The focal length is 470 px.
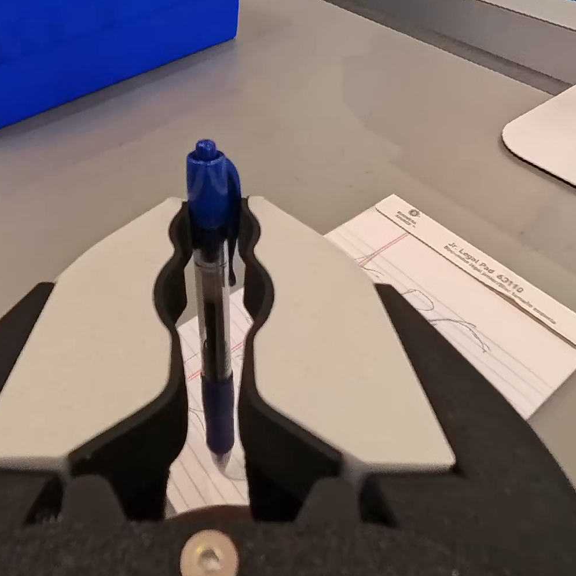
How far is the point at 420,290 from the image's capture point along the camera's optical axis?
261 mm

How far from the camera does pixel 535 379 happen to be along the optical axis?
234 mm

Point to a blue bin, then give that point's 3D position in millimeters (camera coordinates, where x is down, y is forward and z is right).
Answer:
(57, 8), at (-203, 297, -167)

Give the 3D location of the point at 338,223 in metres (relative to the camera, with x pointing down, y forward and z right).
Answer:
(-0.041, 0.292, 0.028)

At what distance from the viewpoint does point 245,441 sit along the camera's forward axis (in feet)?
0.256

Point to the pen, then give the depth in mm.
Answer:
(216, 315), 139 mm

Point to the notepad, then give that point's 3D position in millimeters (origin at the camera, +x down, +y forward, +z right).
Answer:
(472, 309), at (9, 255, 89)

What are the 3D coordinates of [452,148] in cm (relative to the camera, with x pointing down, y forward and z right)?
(-10.0, 34.0, 11.2)

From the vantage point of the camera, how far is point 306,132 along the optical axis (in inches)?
13.63

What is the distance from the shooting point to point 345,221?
0.961ft

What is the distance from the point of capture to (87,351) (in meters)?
0.076

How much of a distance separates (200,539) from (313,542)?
12 mm

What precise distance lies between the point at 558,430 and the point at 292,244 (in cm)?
17.4

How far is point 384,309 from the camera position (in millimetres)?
93

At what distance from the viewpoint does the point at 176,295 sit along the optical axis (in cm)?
10.0
